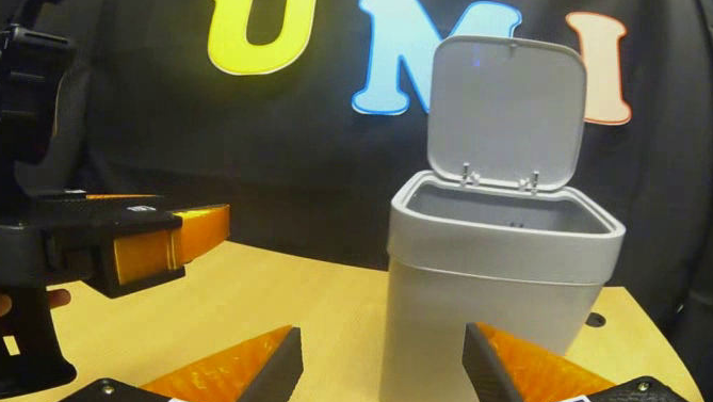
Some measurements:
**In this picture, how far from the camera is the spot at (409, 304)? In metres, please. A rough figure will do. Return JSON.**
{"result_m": 0.27}

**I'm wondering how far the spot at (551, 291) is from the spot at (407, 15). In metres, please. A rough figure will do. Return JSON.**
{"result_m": 0.62}

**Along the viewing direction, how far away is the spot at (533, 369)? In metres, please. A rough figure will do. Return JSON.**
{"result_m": 0.09}

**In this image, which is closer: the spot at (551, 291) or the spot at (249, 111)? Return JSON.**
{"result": "spot at (551, 291)"}

